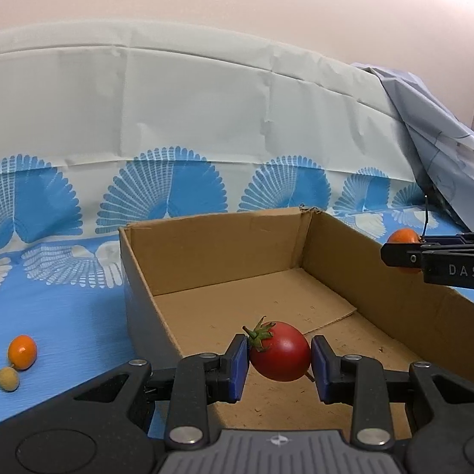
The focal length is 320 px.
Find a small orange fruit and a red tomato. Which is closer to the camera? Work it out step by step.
Small orange fruit: at (22, 352), depth ~ 25.7 cm
Red tomato: at (280, 350), depth ~ 14.4 cm
Depths: 14.4 < 25.7
Closer: red tomato
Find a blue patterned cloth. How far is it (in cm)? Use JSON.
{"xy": [55, 321], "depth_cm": 33.9}
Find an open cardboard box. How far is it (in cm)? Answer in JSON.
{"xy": [222, 236], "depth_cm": 41.0}
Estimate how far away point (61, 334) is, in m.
0.327
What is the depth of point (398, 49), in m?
1.019
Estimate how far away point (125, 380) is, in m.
0.083
